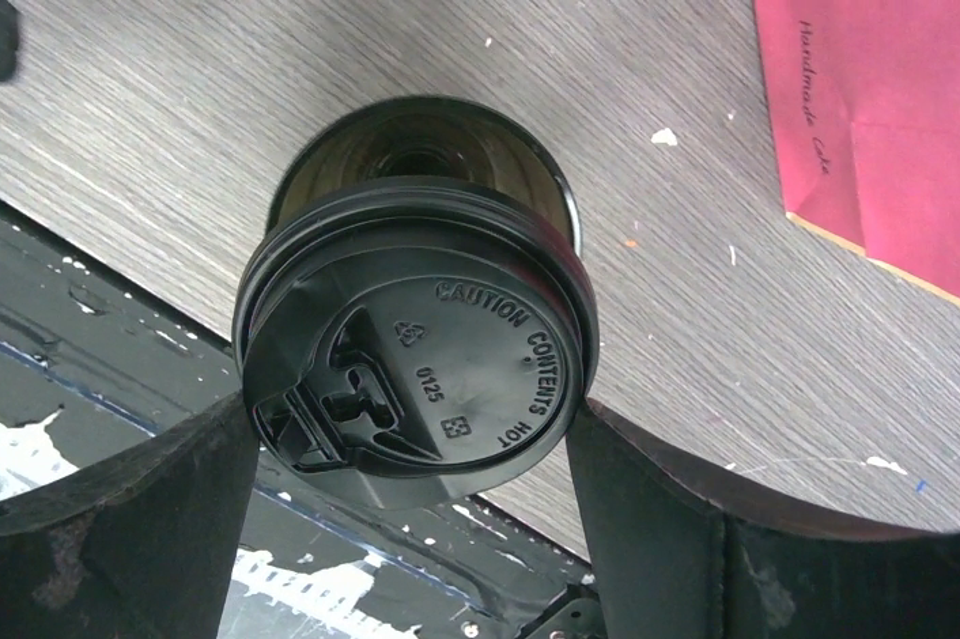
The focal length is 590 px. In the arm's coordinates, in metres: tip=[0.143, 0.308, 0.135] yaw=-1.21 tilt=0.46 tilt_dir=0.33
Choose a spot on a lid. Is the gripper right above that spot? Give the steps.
Lid: pixel (416, 336)
Spot straight below the gripper: (412, 404)
Error right in the image: about 0.002 m
Error up in the image: about 0.025 m
Image right, in the arm's axes = (cos(yaw), sin(yaw)) = (cos(-1.21), sin(-1.21)) = (0.353, -0.936)
Image up, in the arm's axes = (-sin(yaw), cos(yaw)) = (0.936, 0.353)
Move = error right * image right + error up * image up = 0.002 * (0.353, -0.936) + 0.025 * (0.936, 0.353) = (0.024, 0.007) m
Target = tip + move = (0.143, 0.308) + (0.024, 0.007) = (0.167, 0.315) m
Distance to move = sqrt(0.024^2 + 0.007^2) = 0.025 m
Lined up (within 0.02 m)? 0.025 >= 0.02, so no
